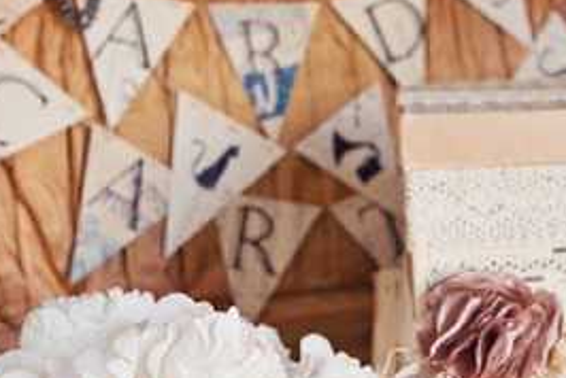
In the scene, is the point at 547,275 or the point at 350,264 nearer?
the point at 547,275

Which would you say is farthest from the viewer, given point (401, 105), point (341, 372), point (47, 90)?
point (47, 90)

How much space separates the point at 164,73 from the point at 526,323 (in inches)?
21.6

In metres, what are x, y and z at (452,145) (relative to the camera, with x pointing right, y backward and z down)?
(0.11, -0.83, -0.03)

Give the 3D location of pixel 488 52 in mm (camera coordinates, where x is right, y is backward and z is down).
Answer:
(204, -1296, -136)

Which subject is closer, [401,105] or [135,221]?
[401,105]

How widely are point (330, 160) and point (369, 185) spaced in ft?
0.15

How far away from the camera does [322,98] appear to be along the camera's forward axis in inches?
49.9

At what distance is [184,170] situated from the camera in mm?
1230

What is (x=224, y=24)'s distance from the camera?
49.5 inches

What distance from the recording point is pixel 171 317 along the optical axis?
0.75 meters

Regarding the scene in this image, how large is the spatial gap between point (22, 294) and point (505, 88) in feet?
1.61

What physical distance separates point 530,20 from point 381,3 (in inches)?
6.1

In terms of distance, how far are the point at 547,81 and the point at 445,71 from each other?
25cm

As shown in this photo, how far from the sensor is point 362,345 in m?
1.20

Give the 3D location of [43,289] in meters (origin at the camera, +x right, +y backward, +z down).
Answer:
(-0.22, -1.21, 0.09)

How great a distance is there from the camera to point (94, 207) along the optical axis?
1.22m

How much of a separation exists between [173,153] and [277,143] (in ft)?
0.33

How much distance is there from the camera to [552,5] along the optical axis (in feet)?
4.33

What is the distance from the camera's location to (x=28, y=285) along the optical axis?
1.21 m

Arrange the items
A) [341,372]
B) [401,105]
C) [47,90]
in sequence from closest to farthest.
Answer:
[341,372] < [401,105] < [47,90]

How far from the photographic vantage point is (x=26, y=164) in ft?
3.98

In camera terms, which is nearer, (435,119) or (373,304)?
(435,119)
